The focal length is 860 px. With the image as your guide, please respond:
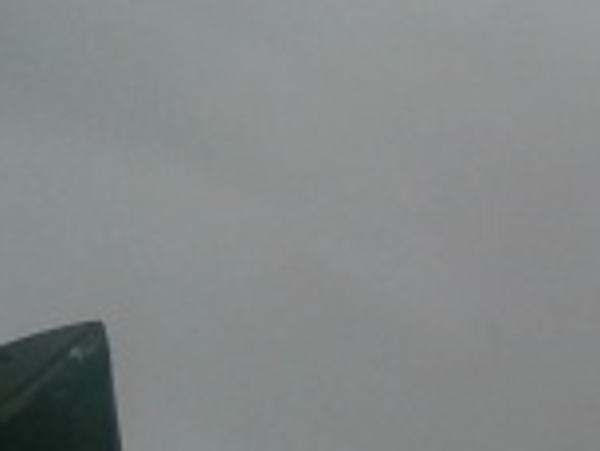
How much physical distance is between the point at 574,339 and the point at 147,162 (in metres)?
0.112

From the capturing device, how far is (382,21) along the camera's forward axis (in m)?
0.230

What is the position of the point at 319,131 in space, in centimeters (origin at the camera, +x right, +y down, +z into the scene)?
(0.6, -2.3, 21.3)

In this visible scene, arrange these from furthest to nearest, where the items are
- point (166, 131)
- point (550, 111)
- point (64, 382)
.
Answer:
point (166, 131), point (550, 111), point (64, 382)

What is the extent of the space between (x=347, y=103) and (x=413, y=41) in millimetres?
26

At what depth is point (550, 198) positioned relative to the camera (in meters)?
0.186

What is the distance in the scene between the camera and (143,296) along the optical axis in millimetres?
197

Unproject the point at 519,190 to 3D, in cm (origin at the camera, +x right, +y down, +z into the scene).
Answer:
(5.0, -0.8, 19.0)

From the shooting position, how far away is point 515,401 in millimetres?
162

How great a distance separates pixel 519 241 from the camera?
0.182 meters

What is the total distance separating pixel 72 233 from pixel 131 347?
1.42 inches

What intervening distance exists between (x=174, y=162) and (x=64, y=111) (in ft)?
0.120

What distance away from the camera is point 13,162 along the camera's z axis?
22.9cm

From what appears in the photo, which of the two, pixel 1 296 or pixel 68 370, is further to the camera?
pixel 1 296

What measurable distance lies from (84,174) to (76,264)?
1.02 inches

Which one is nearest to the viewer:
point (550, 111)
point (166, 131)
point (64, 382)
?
point (64, 382)

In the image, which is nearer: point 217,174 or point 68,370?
point 68,370

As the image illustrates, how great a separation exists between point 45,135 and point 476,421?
134mm

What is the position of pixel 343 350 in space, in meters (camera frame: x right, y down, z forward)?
(0.009, 0.026, 0.178)

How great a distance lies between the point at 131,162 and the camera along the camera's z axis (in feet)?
0.724

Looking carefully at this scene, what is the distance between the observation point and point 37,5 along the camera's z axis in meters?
0.261

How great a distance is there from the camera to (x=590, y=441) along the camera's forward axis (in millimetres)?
153
